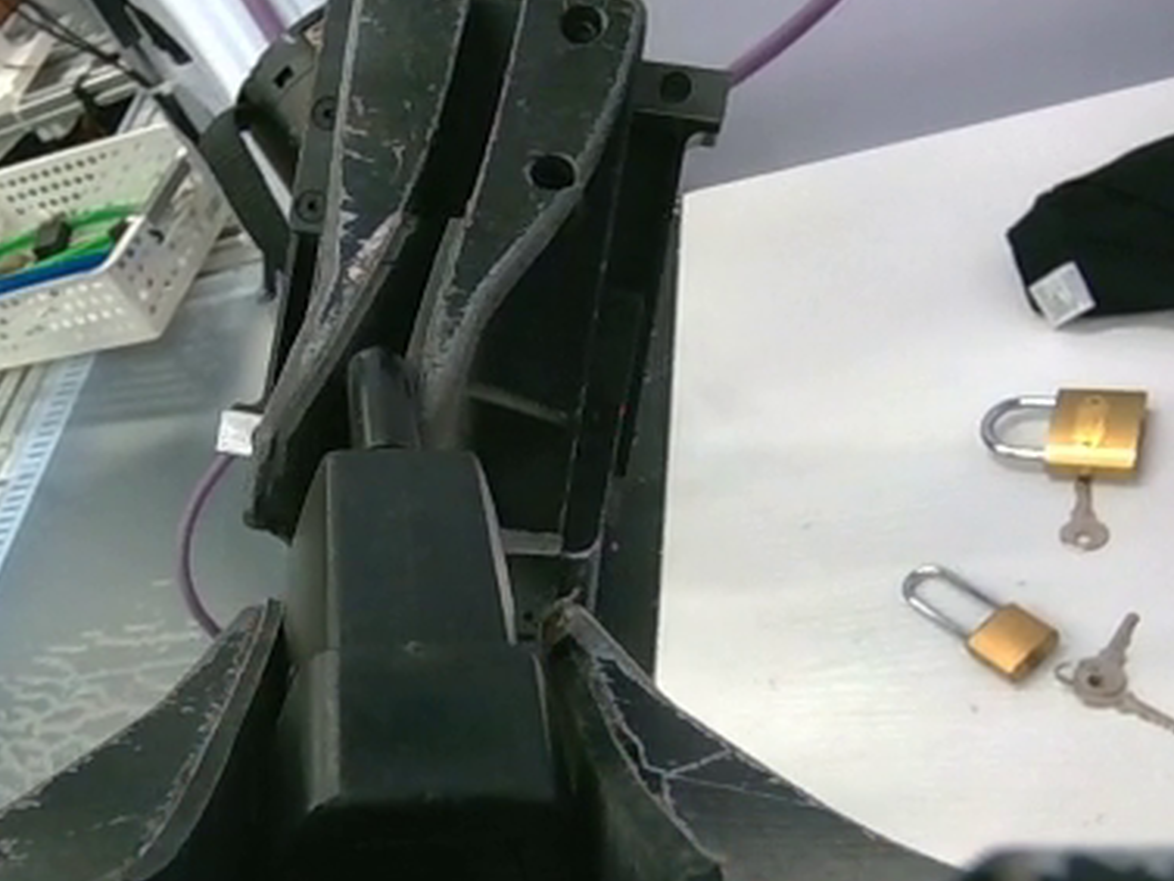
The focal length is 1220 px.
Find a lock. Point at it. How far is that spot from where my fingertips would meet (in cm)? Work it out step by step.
Where the fingertips would meet: pixel (423, 627), depth ≈ 14.9 cm
Lock: pixel (1010, 639), depth ≈ 53.6 cm
Ahead = object depth − fingertip depth = 53.6 − 14.9 = 38.7 cm
Right of the fingertips ≈ 25.5 cm
Down from the fingertips ≈ 5.0 cm
Straight-line distance = √(ahead² + right² + down²) = √(38.7² + 25.5² + 5.0²) = 46.6 cm
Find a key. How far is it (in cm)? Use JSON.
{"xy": [1085, 530], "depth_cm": 56.5}
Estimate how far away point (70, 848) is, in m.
0.075
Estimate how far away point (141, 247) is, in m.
0.969
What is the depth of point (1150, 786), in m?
0.487
